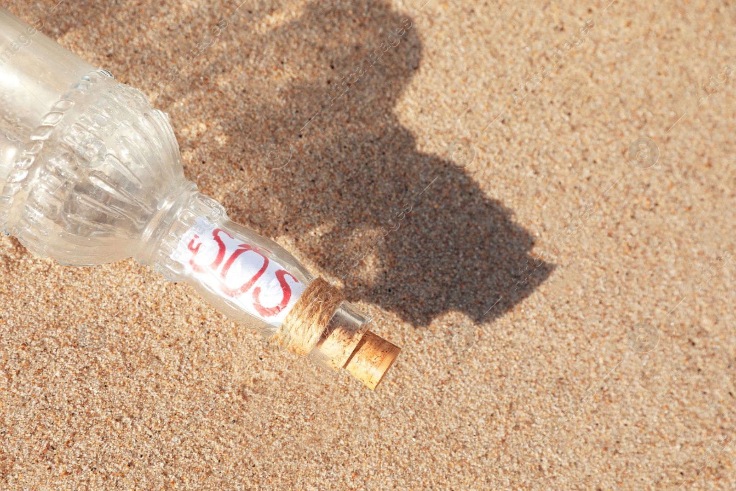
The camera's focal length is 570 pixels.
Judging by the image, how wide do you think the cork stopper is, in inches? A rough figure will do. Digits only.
1
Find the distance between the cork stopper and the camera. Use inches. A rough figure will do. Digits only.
11
